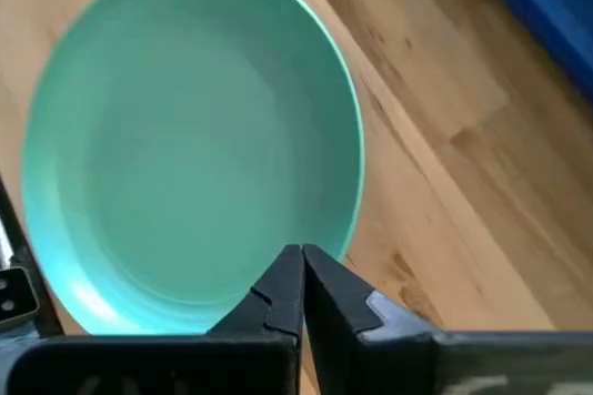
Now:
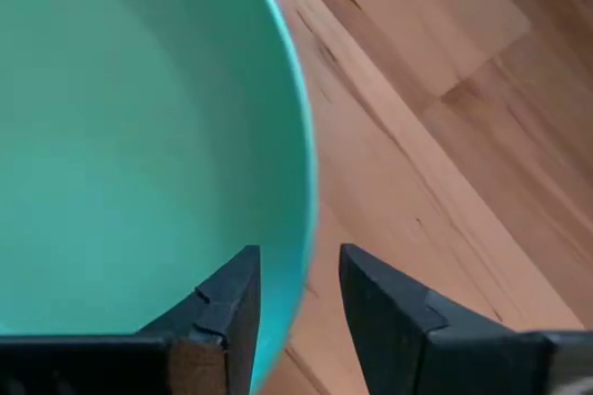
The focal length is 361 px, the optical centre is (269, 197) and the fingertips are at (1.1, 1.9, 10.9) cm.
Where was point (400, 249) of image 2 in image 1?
[415, 237]
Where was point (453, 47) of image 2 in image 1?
[459, 108]
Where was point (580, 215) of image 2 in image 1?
[538, 226]
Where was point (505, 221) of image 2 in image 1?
[488, 224]
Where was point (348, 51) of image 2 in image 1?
[389, 103]
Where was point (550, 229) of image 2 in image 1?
[520, 232]
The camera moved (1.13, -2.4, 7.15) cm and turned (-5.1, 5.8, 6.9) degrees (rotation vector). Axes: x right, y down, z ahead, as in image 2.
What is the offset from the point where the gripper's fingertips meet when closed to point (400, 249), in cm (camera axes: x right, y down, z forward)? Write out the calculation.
Match in image 1: (415, 237)
Lens distortion: small
Without the rotation = (415, 237) rotated by (5.1, -5.8, -6.9) degrees = (375, 189)
Parallax in y = 189 - 249 = -60 px
Pixels from centre = 189 - 197 = -8 px
Depth = (focal length * move down - pixels from centre * move ahead) / parallax = (361 * (-2.4) - (-8) * 7.15) / (-60) = (-866.4 - (-57.2)) / (-60) = -809.2 / (-60) = 13.5 cm
Right of the camera = (x - centre x) * depth / focal length = (400 - 269) * 13.5 / 361 = 4.9 cm
Down from the camera = (y - centre y) * depth / focal length = (249 - 197) * 13.5 / 361 = 1.9 cm
Offset = (right, down, depth) - fingertips = (4.9, 1.9, 13.5) - (1.1, 1.9, 10.9) = (3.8, 0.0, 2.6) cm
Between the fingers? no
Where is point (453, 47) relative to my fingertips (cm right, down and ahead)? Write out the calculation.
Match in image 1: (459, 108)
Lens distortion: small
Without the rotation = (459, 108) rotated by (5.1, -5.8, -6.9) degrees = (406, 58)
Parallax in x = 406 - 453 = -47 px
Pixels from centre = 406 - 269 = 137 px
Depth = (focal length * move right - pixels from centre * move ahead) / parallax = (361 * 1.13 - 137 * 7.15) / (-47) = (407.93 - 979.55) / (-47) = -571.62 / (-47) = 12.2 cm
Right of the camera: about 6.3 cm
Down from the camera: about -5.2 cm
Offset = (right, down, depth) - fingertips = (6.3, -5.2, 12.2) - (1.1, 1.9, 10.9) = (5.2, -7.1, 1.3) cm
Between the fingers? no
